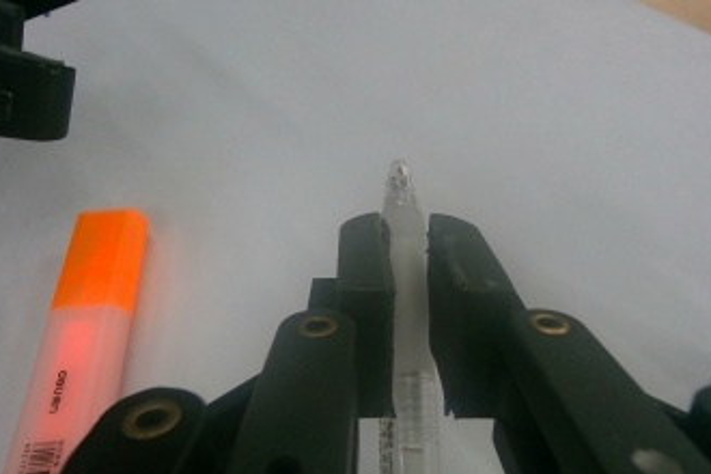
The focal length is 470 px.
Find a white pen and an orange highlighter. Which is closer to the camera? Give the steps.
White pen: at (408, 434), depth ≈ 7.9 cm
Orange highlighter: at (72, 391), depth ≈ 13.5 cm
Compare the depths: 7.9 < 13.5
Answer: white pen
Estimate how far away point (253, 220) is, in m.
0.186
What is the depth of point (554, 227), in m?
0.182
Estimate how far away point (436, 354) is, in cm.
8.6
